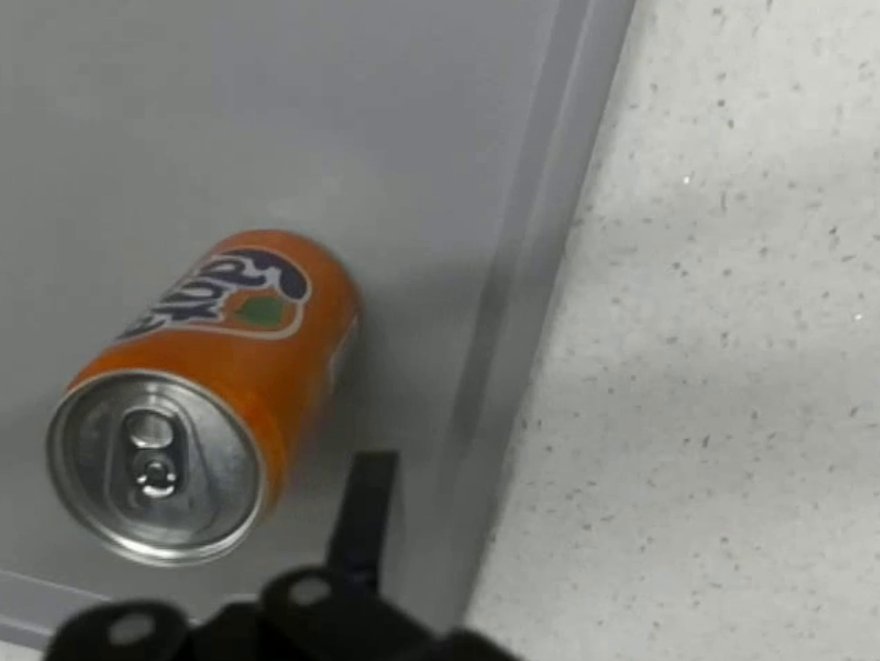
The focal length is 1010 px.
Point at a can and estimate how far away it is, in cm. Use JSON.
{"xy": [184, 416], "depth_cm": 23.2}
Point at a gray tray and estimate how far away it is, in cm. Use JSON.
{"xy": [0, 89], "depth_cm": 31.0}
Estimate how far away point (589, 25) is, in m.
0.270
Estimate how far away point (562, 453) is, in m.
0.348
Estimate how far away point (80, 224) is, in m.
0.326
